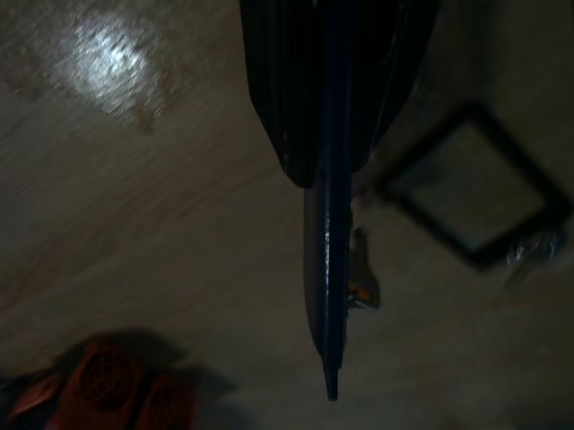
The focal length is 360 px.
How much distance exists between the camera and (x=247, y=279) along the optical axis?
0.886 feet

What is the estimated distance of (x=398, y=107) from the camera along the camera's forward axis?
7.4cm

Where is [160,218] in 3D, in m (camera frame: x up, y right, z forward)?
(0.002, -0.083, 0.236)

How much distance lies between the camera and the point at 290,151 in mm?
83

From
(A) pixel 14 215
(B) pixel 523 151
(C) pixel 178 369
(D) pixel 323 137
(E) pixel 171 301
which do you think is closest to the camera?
(D) pixel 323 137

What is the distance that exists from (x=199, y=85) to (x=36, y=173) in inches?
4.90

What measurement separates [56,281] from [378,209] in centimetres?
26.1

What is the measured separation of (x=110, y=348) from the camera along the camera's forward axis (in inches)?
13.53

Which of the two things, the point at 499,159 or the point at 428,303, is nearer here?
the point at 499,159

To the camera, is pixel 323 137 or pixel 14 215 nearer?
pixel 323 137

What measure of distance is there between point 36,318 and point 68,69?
0.256 metres

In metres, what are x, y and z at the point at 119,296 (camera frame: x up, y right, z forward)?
(-0.064, -0.139, 0.296)

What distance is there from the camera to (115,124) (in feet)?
0.638

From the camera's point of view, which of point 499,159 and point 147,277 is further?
point 147,277

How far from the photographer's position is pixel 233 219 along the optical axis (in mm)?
233

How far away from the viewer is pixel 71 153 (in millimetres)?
208

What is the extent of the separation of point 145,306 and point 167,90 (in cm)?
19.4

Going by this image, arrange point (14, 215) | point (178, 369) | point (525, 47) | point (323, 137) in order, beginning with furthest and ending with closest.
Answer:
point (178, 369) > point (14, 215) > point (525, 47) > point (323, 137)

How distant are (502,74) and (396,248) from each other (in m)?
0.116

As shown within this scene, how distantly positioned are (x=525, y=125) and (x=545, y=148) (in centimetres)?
2.0

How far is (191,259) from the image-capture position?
260 millimetres

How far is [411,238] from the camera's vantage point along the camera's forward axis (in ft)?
0.750

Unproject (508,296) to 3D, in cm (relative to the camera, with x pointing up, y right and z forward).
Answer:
(-5.6, 16.1, 25.7)
